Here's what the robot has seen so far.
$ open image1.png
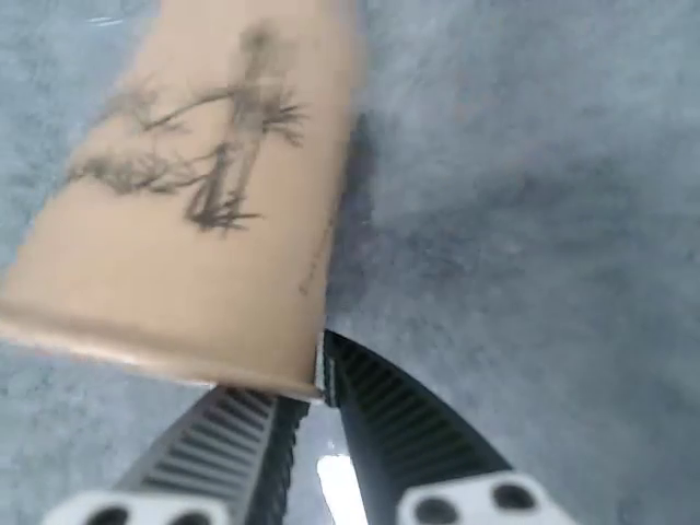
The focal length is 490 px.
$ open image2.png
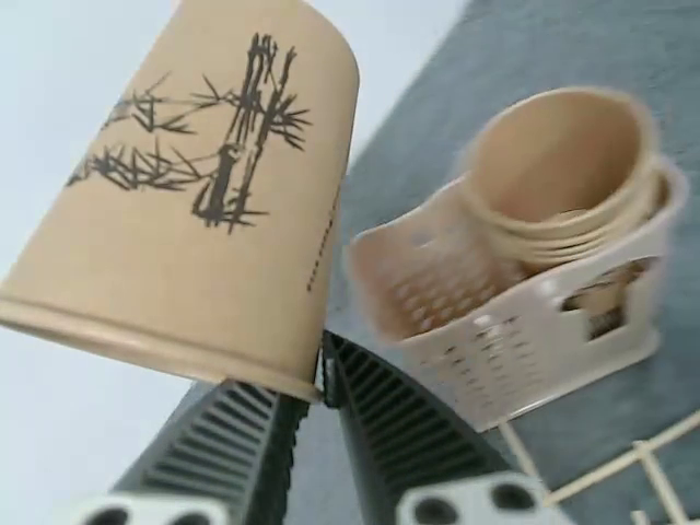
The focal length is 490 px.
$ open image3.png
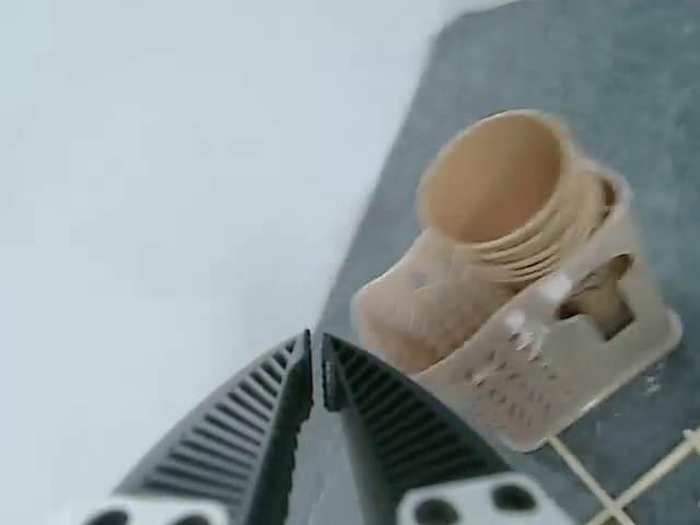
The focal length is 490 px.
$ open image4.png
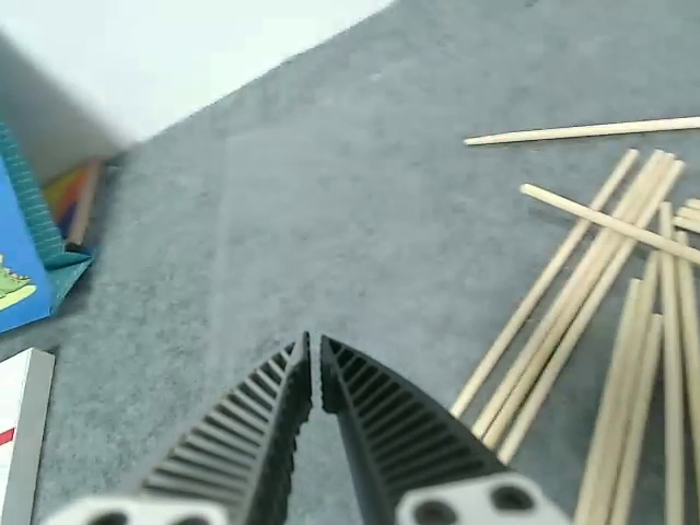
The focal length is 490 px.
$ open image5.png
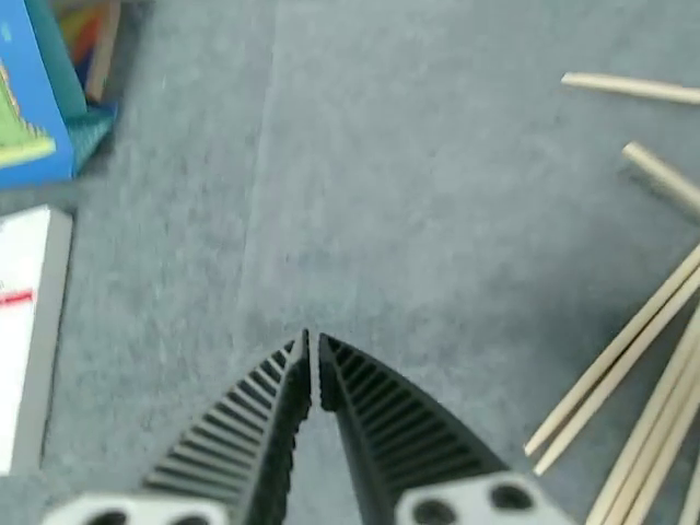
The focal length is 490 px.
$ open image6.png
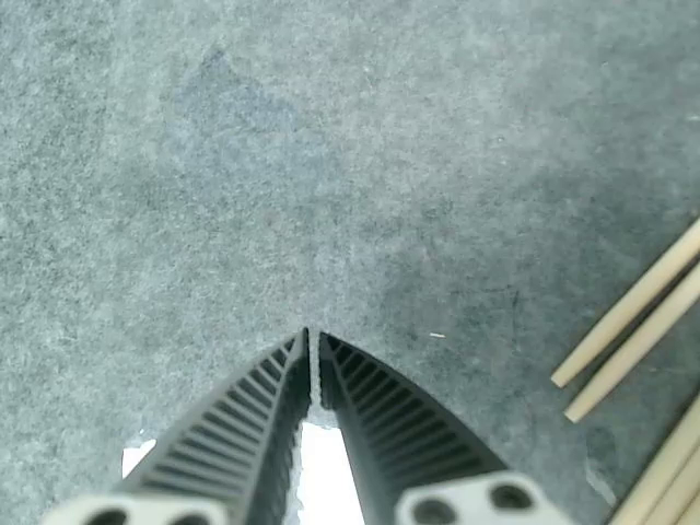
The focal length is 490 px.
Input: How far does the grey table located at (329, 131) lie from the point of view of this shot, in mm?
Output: The depth of the grey table located at (329, 131) is 172 mm.
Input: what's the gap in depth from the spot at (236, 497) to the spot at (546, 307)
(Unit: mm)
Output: The range offset of the spot at (546, 307) beyond the spot at (236, 497) is 72 mm.
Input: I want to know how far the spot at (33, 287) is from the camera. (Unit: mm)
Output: Along the camera's viewing axis, the spot at (33, 287) is 199 mm out.
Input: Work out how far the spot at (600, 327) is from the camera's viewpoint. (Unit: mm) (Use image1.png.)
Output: From the lens, the spot at (600, 327) is about 146 mm away.
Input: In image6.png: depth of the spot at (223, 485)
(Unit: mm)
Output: The estimated depth of the spot at (223, 485) from the camera is 78 mm.
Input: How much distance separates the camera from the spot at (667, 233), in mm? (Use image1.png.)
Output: The distance between the camera and the spot at (667, 233) comes out to 142 mm.
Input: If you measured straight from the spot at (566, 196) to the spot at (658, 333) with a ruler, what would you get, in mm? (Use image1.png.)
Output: The estimated distance from the spot at (658, 333) to the spot at (566, 196) is 47 mm.
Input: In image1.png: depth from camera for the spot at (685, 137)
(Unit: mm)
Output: The distance between the camera and the spot at (685, 137) comes out to 140 mm.
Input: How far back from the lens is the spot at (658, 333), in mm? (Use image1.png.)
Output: The spot at (658, 333) is at a depth of 143 mm.
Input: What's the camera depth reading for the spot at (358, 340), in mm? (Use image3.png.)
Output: The z-distance from the camera to the spot at (358, 340) is 494 mm.
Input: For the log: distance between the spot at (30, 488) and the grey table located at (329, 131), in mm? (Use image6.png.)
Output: Between the spot at (30, 488) and the grey table located at (329, 131), the distance is 177 mm.
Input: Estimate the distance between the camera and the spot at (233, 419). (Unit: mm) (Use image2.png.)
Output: The distance between the lens and the spot at (233, 419) is 95 mm.
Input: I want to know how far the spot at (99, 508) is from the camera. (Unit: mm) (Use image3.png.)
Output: The camera is separated from the spot at (99, 508) by 73 mm.
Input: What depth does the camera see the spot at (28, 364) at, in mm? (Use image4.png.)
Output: The depth of the spot at (28, 364) is 380 mm.
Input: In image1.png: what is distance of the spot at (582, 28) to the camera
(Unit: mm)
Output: The camera depth at the spot at (582, 28) is 144 mm.
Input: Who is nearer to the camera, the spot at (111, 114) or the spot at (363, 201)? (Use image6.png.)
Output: The nearer to the camera, of the spot at (111, 114) and the spot at (363, 201), is the spot at (363, 201).
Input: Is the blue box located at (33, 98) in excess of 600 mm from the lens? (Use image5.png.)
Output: no
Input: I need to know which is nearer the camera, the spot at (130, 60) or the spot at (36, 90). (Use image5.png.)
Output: Checking the spot at (130, 60) against the spot at (36, 90), the one with less depth is the spot at (36, 90).
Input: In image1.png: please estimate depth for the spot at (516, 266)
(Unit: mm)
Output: The spot at (516, 266) appears at a camera distance of 150 mm.
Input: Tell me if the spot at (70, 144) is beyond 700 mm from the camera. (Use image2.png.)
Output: no
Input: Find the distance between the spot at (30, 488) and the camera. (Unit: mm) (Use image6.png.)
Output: From the lens, the spot at (30, 488) is about 190 mm away.
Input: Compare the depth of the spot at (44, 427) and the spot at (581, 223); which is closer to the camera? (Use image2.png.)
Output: Comparing the spot at (44, 427) and the spot at (581, 223), the smaller distance from the camera belongs to the spot at (581, 223).
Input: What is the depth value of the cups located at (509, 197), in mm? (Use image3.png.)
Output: The cups located at (509, 197) appear at a camera distance of 273 mm.
